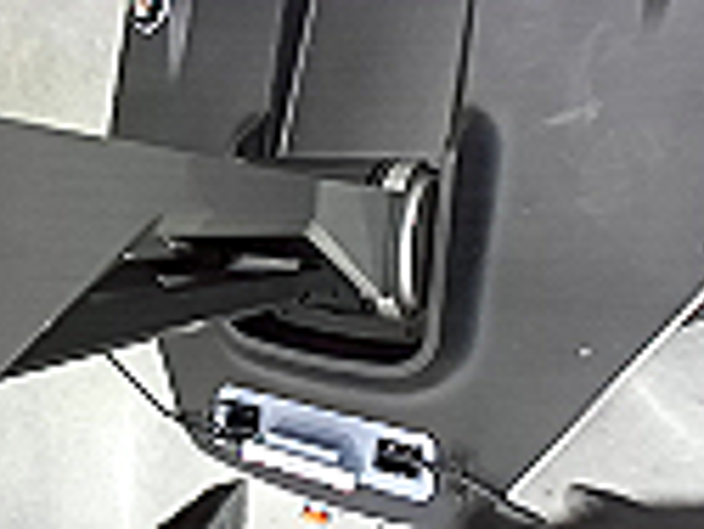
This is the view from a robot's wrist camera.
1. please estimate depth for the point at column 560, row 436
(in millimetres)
~368 millimetres
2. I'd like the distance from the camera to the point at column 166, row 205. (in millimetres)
~174 millimetres
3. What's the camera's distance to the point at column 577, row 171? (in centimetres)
~37.7 centimetres
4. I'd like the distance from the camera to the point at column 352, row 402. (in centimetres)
~44.1 centimetres
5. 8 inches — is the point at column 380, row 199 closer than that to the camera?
Nope
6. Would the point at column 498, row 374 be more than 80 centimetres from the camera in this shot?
Nope
